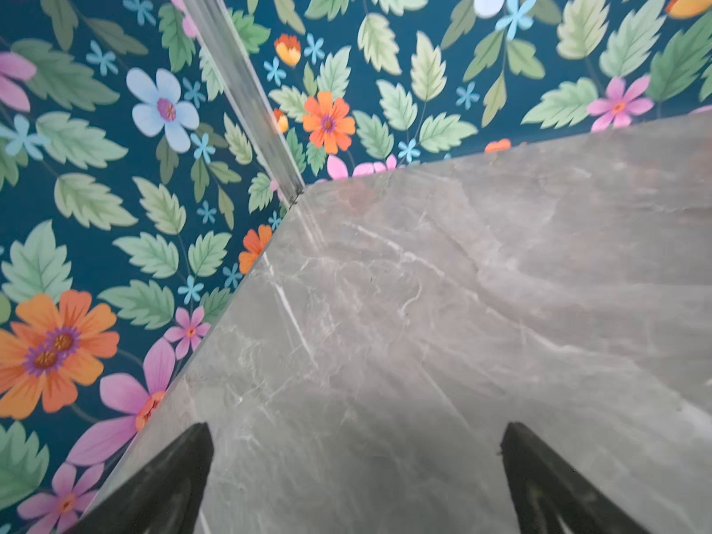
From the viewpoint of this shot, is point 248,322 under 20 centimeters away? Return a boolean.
false

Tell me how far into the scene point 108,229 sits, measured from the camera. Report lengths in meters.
0.324 meters

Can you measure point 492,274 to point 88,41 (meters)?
0.453 meters

